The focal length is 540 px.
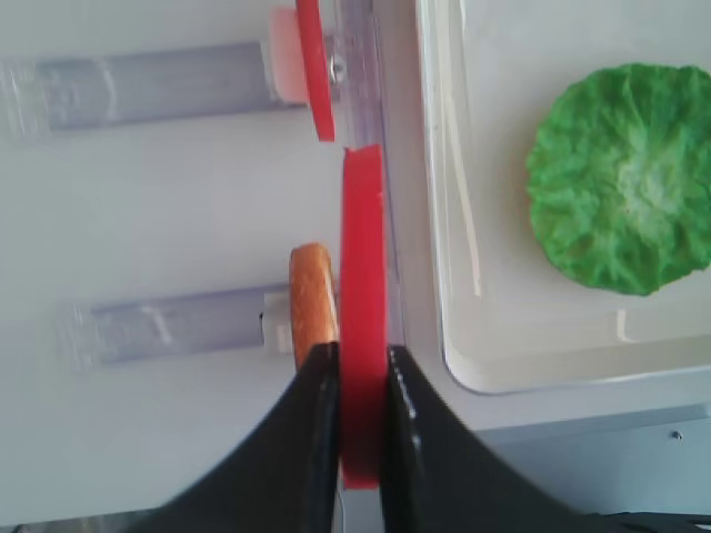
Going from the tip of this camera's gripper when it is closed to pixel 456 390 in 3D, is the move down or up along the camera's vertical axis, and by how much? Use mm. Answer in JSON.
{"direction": "down", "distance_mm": 58}

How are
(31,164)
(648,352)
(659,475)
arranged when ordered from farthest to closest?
(659,475), (648,352), (31,164)

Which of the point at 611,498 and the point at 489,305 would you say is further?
the point at 611,498

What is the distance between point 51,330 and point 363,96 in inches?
8.22

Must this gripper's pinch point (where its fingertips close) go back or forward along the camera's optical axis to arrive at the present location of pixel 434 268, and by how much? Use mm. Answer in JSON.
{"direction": "forward", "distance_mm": 172}

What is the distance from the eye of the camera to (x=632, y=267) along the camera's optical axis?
285mm

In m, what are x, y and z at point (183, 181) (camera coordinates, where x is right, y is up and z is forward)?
(-0.091, 0.032, 0.286)

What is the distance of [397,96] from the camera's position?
0.282 metres

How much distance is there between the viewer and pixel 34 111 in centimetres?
27.6

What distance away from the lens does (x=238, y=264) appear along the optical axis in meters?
0.295

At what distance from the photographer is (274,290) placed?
299mm

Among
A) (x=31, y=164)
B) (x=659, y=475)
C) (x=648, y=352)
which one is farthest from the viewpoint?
(x=659, y=475)

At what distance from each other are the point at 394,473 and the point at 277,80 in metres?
0.177

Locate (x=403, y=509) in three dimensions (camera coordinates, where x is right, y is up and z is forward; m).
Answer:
(0.007, -0.038, 0.078)

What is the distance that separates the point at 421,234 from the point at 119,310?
169 millimetres

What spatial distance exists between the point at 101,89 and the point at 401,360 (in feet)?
0.783

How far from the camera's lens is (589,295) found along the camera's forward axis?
0.309 m

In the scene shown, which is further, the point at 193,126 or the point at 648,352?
the point at 648,352

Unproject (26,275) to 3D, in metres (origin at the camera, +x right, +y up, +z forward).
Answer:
(-0.175, -0.018, 0.290)

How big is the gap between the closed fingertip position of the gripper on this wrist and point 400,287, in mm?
182

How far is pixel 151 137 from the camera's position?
0.922 feet

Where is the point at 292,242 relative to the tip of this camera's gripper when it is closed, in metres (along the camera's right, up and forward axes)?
(-0.036, 0.028, 0.174)

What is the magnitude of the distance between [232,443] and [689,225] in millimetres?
274

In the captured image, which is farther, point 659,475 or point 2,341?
point 659,475

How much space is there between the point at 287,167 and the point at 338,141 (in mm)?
30

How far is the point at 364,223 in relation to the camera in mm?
100

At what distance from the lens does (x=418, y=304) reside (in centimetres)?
30.4
